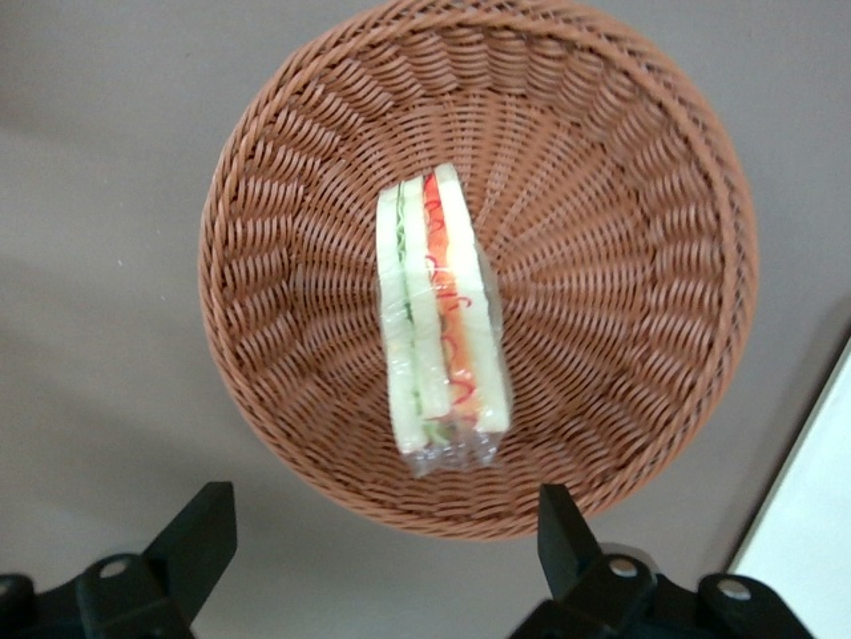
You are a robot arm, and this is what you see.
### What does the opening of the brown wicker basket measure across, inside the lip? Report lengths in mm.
274

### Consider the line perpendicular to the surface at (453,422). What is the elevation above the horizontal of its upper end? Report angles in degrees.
78

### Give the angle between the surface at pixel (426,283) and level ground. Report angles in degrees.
38

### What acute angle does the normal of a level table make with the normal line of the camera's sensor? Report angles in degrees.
14

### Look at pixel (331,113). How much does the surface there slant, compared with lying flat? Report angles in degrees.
62

